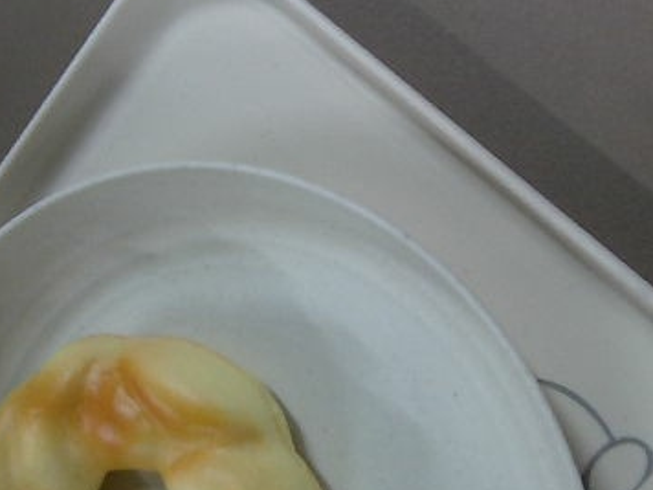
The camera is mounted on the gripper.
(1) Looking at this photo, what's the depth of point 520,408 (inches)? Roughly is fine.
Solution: 7 in
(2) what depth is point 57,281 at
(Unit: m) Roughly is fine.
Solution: 0.23 m
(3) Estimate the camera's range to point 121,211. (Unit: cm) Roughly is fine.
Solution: 22 cm
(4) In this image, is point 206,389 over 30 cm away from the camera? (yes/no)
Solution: no
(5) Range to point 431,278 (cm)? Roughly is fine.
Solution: 19 cm
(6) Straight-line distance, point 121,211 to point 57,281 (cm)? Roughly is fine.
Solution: 3 cm
